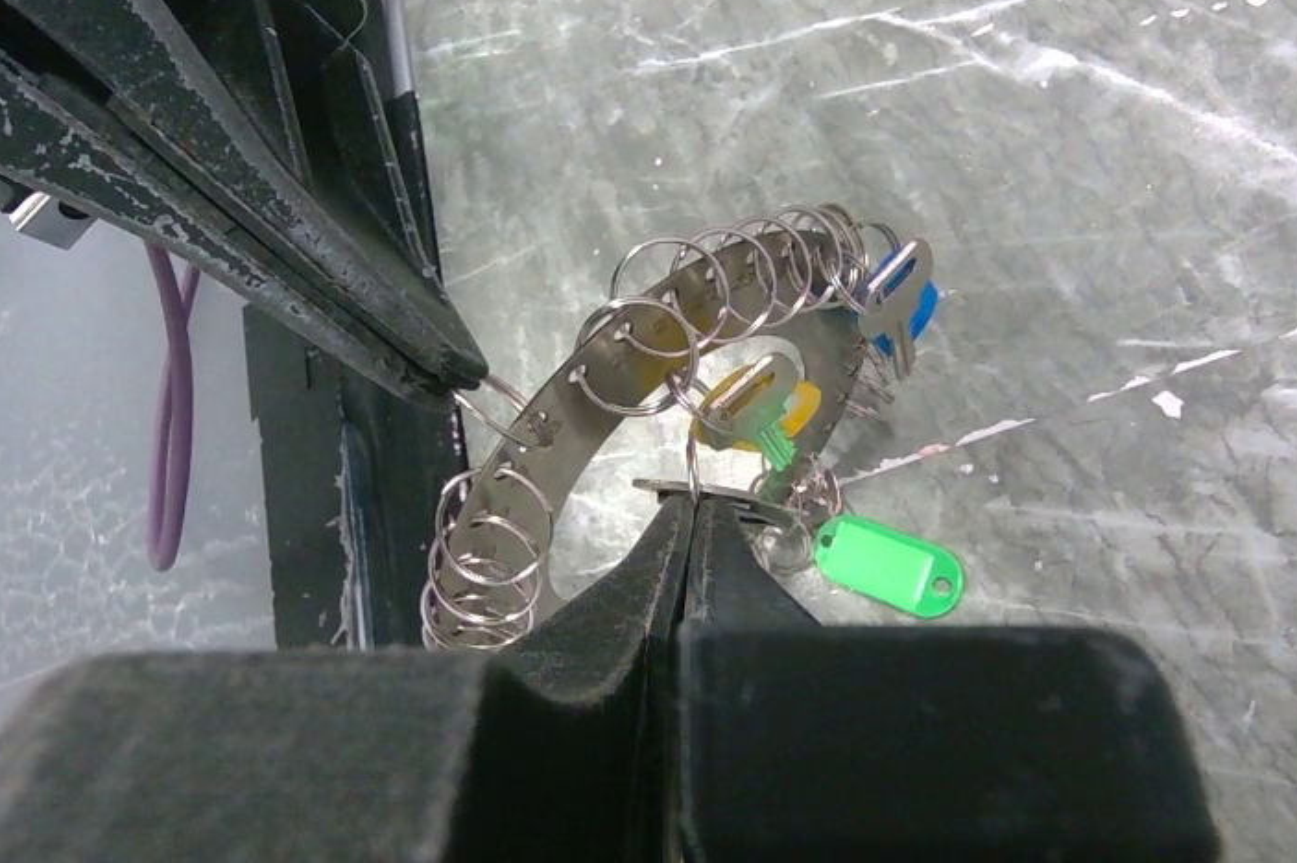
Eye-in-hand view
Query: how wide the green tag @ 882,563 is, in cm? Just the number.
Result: 2.2
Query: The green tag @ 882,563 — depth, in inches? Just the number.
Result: 10.0
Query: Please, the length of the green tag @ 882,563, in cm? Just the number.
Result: 4.8
